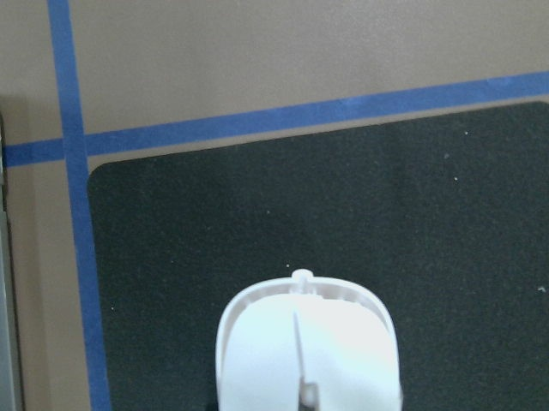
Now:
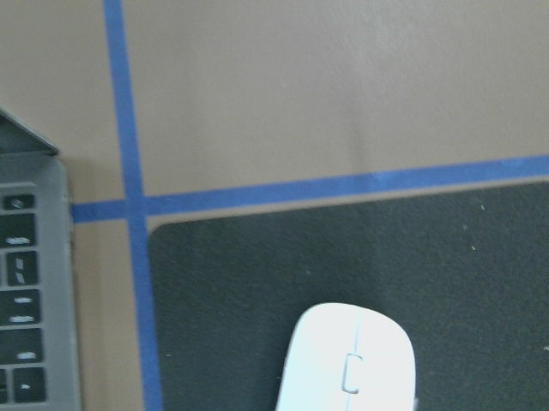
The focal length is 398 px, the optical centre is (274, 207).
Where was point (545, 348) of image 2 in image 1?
[539, 288]
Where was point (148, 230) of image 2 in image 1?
[89, 171]
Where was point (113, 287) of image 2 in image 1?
[54, 236]
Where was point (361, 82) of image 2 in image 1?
out of view
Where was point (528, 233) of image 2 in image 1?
[518, 160]
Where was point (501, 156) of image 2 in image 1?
[486, 73]
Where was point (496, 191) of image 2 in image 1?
[481, 113]
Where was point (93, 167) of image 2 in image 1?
[26, 104]
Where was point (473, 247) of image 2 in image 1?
[455, 178]
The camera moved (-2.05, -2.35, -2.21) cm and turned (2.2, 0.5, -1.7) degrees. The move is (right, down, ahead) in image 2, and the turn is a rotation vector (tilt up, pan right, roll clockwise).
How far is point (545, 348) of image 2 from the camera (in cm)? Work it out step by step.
Match in image 1: (539, 288)
Lens distortion: small
Without the rotation = (539, 288) rotated by (-2.2, -0.5, 1.7) degrees = (534, 311)
Shift in y = 311 - 348 = -37 px
Pixels from centre = 311 - 207 = 104 px
Depth = (focal length * move down - pixels from centre * move ahead) / shift = (398 * (-2.35) - 104 * (-2.21)) / (-37) = (-935.3 - (-229.84)) / (-37) = -705.46 / (-37) = 19.1 cm
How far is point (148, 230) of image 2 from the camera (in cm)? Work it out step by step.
Match in image 1: (89, 171)
Lens distortion: small
Without the rotation = (89, 171) rotated by (-2.2, -0.5, 1.7) degrees = (86, 181)
Shift in x = 86 - 148 = -62 px
Pixels from centre = 86 - 274 = -188 px
Depth = (focal length * move right - pixels from centre * move ahead) / shift = (398 * (-2.05) - (-188) * (-2.21)) / (-62) = (-815.9 - 415.48) / (-62) = -1231.38 / (-62) = 19.9 cm
